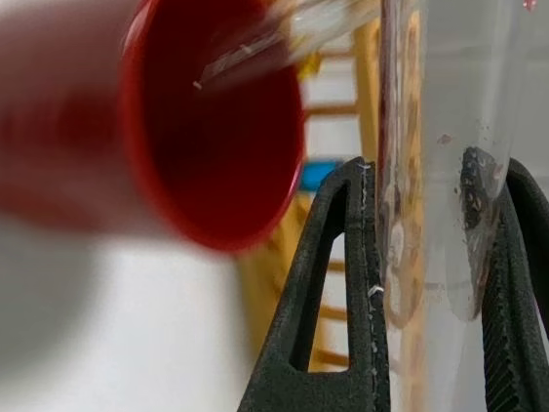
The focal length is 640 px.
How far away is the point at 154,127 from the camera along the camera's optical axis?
233 millimetres

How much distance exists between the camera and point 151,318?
28.4 cm

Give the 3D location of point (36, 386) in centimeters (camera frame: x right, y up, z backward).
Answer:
(-8.2, -6.3, -23.7)

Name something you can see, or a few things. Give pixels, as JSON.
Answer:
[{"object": "clear test tube", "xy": [460, 39]}]

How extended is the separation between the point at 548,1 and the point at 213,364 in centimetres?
32.9

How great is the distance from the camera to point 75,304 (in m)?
0.251

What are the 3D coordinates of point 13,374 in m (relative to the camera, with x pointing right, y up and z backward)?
(-0.087, -0.057, -0.229)

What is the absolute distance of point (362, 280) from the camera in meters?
0.106

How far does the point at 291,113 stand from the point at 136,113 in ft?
0.240

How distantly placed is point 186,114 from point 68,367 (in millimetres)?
104

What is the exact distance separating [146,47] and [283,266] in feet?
0.547

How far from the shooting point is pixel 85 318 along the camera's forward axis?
10.01 inches

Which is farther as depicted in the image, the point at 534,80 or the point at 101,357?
the point at 534,80

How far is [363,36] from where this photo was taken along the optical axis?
0.868 feet

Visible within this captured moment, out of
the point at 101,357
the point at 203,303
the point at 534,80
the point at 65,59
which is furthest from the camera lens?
the point at 534,80

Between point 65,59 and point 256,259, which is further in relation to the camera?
point 256,259

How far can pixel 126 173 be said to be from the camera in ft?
0.504

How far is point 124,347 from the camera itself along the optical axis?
27.2 cm
